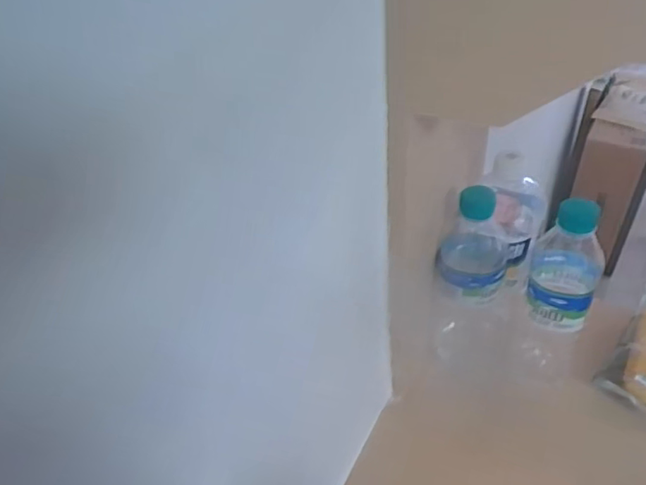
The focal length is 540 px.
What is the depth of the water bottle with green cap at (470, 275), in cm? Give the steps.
Opposite edges: (477, 184), (466, 366)
Actual span ~ 18.9 cm
Span in pixels = sqrt((477 - 466)**2 + (366 - 184)**2) = 182 px
Depth = focal length * actual span / span in pixels = 540 * 18.9 / 182 = 56.1 cm
